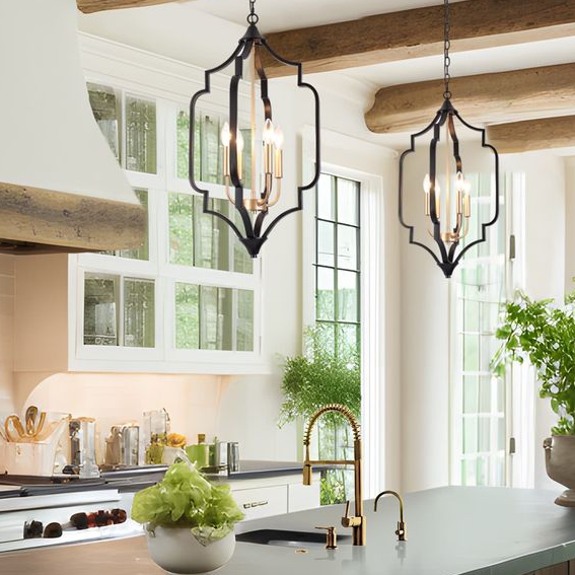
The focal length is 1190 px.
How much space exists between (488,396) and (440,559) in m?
5.48

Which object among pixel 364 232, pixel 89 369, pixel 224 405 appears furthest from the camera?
pixel 364 232

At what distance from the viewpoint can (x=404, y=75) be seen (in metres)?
6.93

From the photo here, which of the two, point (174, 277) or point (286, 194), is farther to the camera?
point (286, 194)

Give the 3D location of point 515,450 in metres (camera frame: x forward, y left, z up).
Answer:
(8.31, -1.60, -1.14)

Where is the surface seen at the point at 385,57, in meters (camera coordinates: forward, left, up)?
(5.79, -0.48, 1.13)

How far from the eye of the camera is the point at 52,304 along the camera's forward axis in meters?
4.80

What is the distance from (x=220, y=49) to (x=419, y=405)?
3.01m

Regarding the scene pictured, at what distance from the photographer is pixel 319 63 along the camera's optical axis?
5893mm

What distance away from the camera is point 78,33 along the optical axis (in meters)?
4.89

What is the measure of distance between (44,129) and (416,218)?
3960 mm

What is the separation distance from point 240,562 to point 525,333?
6.39ft

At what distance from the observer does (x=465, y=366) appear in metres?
8.03

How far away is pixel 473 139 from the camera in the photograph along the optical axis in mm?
8018

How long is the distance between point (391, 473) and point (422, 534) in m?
4.57

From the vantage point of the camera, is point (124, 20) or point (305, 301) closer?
point (124, 20)

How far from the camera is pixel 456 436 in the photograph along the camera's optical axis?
7.86 metres

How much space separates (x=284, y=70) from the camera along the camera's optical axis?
5965mm

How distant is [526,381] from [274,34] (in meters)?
3.59

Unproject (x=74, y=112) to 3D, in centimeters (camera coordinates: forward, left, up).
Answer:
(465, 84, 69)

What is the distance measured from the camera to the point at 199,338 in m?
5.46

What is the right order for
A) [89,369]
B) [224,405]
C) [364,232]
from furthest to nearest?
[364,232] > [224,405] > [89,369]

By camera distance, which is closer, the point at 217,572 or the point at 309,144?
the point at 217,572
